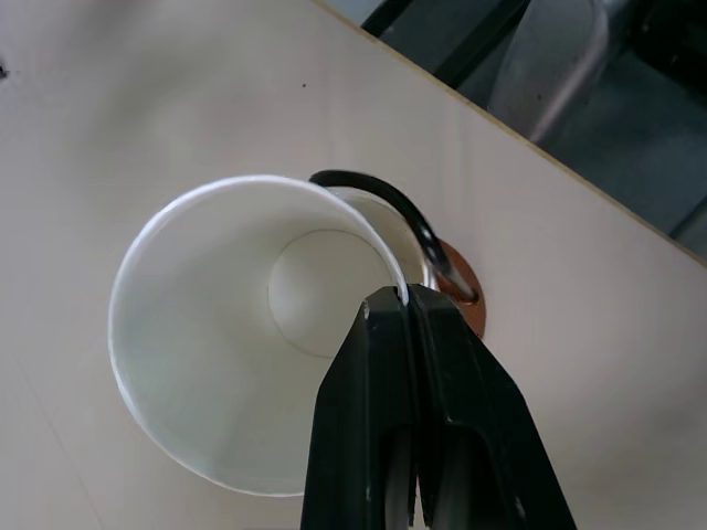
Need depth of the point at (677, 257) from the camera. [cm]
It's roughly 23.4 cm from the lens.
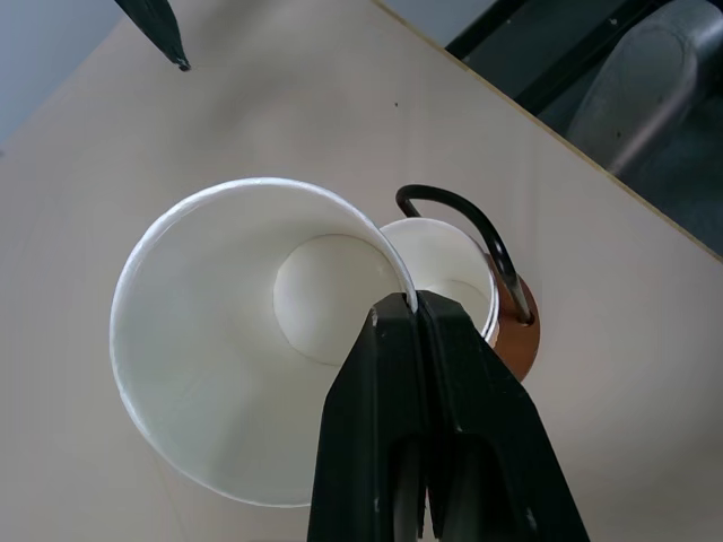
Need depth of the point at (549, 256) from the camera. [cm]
It's roughly 28.1 cm from the lens.
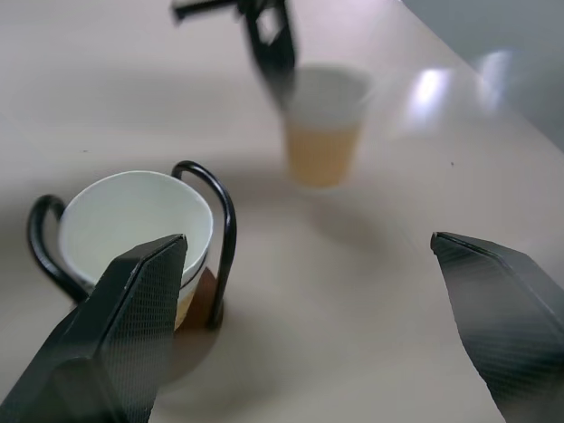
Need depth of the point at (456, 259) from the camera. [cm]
It's roughly 9.2 cm from the lens.
